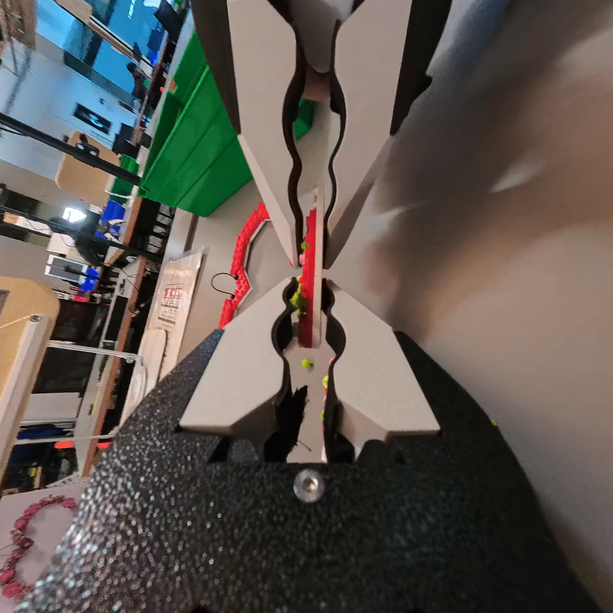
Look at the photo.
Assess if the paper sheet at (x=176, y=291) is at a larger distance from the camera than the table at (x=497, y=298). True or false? true
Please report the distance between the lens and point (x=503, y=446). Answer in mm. 60 mm
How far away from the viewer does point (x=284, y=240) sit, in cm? 13.2 cm
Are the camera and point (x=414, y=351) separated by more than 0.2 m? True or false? false
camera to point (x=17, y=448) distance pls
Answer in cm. 407.3 cm
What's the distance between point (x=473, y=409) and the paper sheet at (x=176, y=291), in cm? 49.5 cm
